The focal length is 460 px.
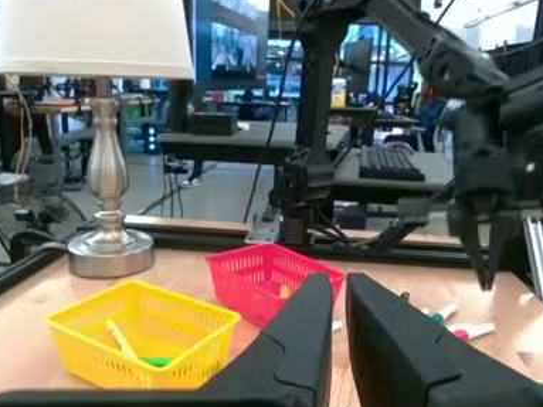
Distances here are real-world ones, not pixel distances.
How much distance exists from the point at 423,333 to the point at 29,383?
46.6 cm

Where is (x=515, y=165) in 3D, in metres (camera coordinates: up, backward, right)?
(0.037, -0.437, 0.238)

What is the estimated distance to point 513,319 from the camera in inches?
23.03

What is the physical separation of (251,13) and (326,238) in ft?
3.30

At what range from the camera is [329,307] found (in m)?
0.09

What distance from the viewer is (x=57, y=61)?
1.881ft

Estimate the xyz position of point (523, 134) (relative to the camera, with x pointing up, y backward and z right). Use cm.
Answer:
(7.1, -45.9, 25.8)

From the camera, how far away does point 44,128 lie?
4.37m

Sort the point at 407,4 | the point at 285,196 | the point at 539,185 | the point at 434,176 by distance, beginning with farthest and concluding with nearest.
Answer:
the point at 434,176 → the point at 285,196 → the point at 407,4 → the point at 539,185

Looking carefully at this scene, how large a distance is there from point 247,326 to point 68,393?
52.8 cm

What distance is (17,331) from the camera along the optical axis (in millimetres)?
526

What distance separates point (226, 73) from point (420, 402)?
1357mm

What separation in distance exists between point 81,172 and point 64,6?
13.993 feet

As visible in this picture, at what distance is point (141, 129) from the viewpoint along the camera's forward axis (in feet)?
17.29

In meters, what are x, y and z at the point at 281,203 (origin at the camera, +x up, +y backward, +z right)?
(0.000, -0.778, 0.018)

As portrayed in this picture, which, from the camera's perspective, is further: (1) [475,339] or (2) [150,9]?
(2) [150,9]

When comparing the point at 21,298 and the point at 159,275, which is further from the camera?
the point at 159,275

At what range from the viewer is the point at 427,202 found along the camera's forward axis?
0.73 m

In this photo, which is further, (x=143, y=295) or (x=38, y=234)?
(x=38, y=234)

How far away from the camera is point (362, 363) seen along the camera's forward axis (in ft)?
0.29

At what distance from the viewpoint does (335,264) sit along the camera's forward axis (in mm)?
758

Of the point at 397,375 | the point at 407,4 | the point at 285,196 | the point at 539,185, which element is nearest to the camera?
the point at 397,375

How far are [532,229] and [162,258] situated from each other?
59.2cm
